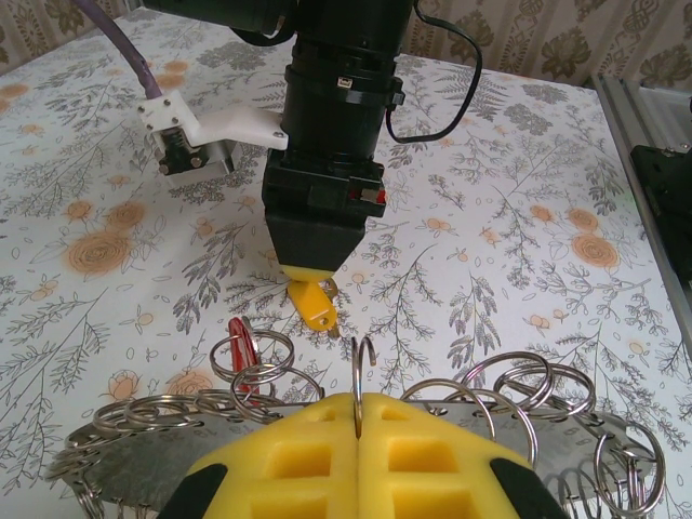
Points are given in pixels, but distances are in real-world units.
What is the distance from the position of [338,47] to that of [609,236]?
0.999 feet

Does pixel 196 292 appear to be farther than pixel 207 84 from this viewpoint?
No

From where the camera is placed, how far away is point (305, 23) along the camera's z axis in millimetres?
205

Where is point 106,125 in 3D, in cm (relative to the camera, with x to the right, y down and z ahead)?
(-25.0, -13.8, 42.8)

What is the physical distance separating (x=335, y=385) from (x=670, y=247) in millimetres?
322

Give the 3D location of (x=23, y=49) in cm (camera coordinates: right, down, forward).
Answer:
(-42.2, -27.2, 54.0)

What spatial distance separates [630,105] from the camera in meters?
0.563

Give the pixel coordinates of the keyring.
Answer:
(356, 377)

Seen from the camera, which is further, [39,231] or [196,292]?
[39,231]

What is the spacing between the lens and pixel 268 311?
29.0 centimetres

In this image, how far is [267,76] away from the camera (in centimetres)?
53.3

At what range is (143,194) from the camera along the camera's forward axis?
36.1 centimetres

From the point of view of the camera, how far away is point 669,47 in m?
0.579

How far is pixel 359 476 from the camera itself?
0.061m

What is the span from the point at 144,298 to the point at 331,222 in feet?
0.479

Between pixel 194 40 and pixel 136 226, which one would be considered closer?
pixel 136 226

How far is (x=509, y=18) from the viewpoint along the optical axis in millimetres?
600

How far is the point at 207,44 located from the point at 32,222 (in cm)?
37.7
